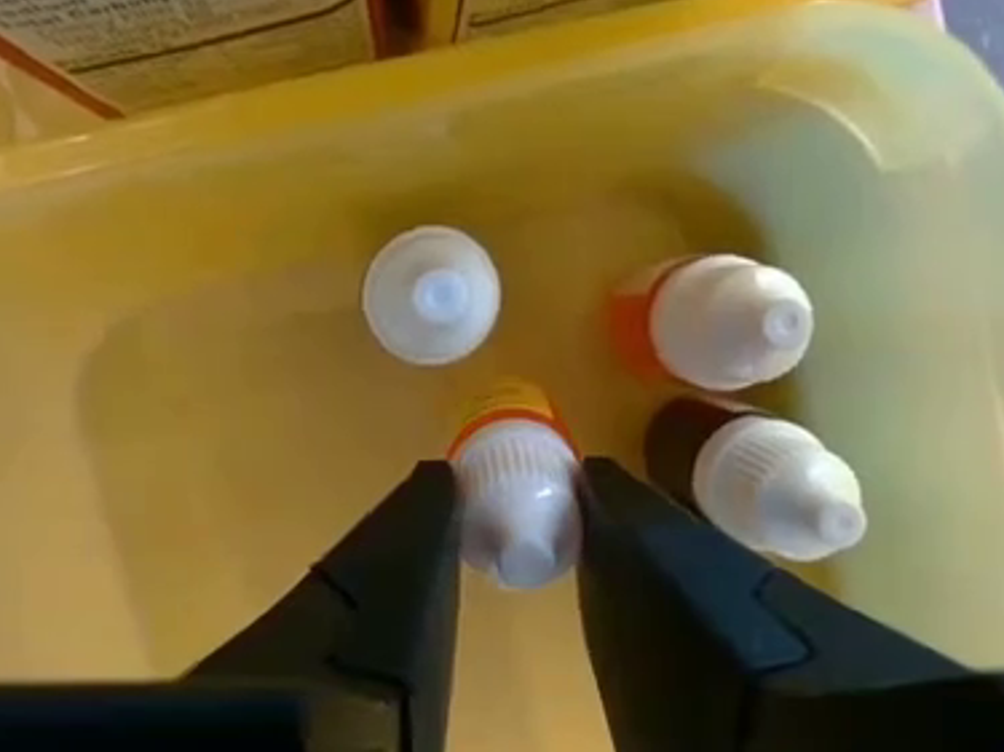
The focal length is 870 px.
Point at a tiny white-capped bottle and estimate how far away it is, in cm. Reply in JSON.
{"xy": [429, 293], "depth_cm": 10.2}
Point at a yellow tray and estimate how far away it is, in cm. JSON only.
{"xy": [54, 413], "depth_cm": 14.2}
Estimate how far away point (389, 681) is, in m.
0.058
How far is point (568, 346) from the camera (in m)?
0.143
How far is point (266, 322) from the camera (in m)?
0.142
